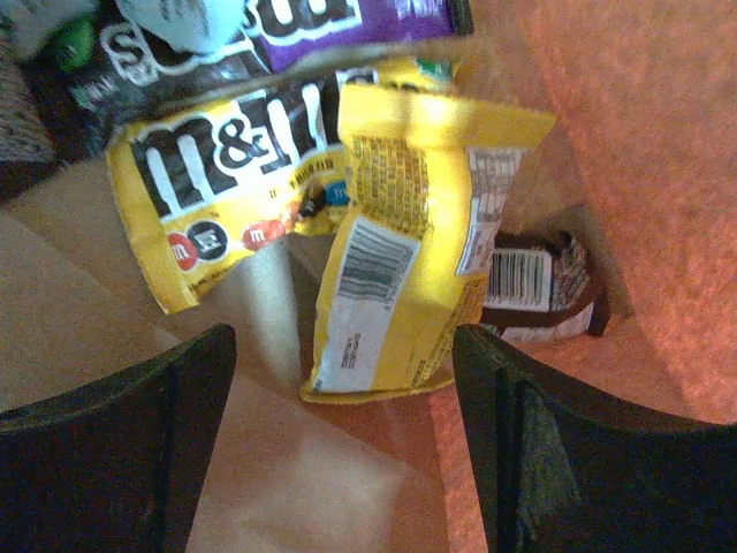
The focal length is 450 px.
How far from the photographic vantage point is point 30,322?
124mm

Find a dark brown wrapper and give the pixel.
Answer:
(540,289)

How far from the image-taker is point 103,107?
0.413ft

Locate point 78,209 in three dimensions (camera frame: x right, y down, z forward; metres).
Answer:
(-0.084, -0.021, 0.130)

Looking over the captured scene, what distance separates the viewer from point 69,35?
0.385 feet

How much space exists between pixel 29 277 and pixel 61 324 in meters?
0.016

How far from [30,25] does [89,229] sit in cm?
5.3

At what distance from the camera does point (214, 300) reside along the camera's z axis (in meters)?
0.159

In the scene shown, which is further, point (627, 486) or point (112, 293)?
point (112, 293)

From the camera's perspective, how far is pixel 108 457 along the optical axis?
0.072 metres

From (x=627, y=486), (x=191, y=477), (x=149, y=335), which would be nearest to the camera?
(x=627, y=486)

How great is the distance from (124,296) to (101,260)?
13 mm

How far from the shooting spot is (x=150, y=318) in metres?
0.146

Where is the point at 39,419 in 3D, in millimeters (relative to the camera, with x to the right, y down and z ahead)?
(-50, 21, 69)

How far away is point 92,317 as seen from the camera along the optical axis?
5.29 inches

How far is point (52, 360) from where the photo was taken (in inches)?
5.02

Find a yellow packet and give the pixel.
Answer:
[415, 247]

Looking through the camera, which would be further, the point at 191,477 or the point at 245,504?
the point at 245,504

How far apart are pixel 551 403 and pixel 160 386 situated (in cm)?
7.6
